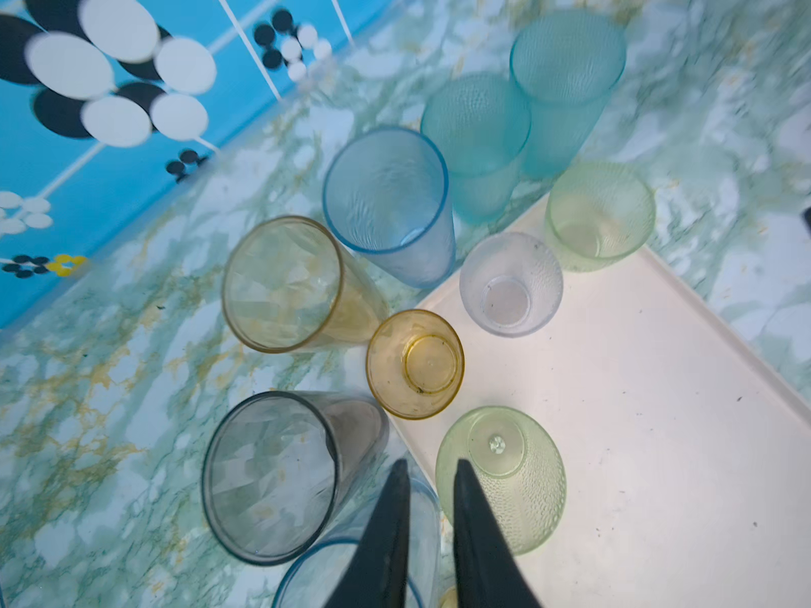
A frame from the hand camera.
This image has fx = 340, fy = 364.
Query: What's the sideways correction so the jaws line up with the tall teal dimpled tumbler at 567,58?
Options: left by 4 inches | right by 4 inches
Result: right by 4 inches
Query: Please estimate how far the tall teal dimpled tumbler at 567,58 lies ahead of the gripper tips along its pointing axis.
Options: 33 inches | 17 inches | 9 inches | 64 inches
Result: 9 inches
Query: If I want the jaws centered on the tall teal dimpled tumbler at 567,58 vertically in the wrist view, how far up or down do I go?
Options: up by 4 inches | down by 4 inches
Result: up by 4 inches
